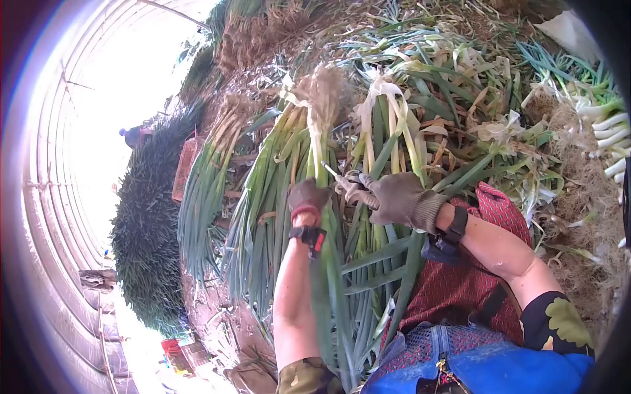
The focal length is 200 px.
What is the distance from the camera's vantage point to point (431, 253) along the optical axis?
0.933 ft

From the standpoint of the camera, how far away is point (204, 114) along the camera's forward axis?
194.7 centimetres

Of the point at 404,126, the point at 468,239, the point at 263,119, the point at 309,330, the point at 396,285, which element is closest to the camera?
the point at 468,239

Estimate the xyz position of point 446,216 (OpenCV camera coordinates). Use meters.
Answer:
(0.175, 0.021, 0.268)

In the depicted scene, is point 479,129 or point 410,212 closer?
point 410,212

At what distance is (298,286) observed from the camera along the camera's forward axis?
0.327m

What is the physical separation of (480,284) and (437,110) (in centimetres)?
49.6

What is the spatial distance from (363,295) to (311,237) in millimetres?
269

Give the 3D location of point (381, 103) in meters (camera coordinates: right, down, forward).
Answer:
(0.169, -0.325, 0.596)

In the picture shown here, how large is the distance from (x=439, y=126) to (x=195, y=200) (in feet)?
3.673

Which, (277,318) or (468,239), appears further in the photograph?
(277,318)

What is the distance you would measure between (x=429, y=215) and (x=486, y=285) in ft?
0.692

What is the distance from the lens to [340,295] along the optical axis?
0.481 meters

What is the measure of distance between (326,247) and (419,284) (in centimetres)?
23.7

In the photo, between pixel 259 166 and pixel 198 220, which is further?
pixel 198 220

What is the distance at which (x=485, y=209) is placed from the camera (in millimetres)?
317

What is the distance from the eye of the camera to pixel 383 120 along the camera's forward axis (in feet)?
1.969

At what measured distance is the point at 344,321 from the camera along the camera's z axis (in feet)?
1.547

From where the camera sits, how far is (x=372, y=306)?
482mm

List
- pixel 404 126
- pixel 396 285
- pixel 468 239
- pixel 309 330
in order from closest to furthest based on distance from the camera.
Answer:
pixel 468 239, pixel 309 330, pixel 396 285, pixel 404 126

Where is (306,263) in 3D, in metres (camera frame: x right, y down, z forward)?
(-0.045, 0.116, 0.371)

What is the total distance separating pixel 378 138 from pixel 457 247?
42.6 centimetres

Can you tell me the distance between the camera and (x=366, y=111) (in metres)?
0.585
